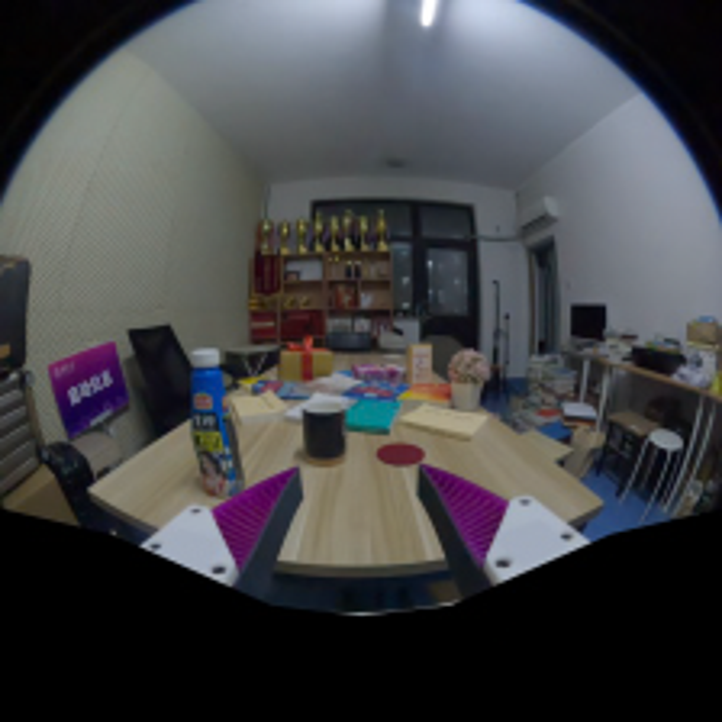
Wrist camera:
dist the dark red round coaster seen at x=401, y=456 to the monitor seen at x=594, y=336? Reply in plain English. Answer: Best guess: 2.50 metres.
Please tell me the depth of the monitor seen at x=594, y=336 as seen from the camera. Reply in plain English. Answer: 1.89 metres, roughly.
What is the Euclidean distance between the wooden table seen at x=356, y=510 and the dark cup seen at x=323, y=430? Reply in plain English. Answer: My estimate is 0.15 metres.
i need the depth for the dark cup seen at x=323, y=430
Reply in plain English. Answer: About 0.46 metres from the camera.
Looking at this photo, is the dark red round coaster seen at x=401, y=456 farther from the camera than the wooden table seen at x=356, y=510? Answer: yes
Depth estimate for the surface at x=407, y=291, please. Reply in plain English. Answer: Roughly 3.59 metres from the viewpoint.
Can you estimate how far the surface at x=533, y=153 is from the surface at x=575, y=356? Reply in plain English. Answer: Roughly 2.35 metres.
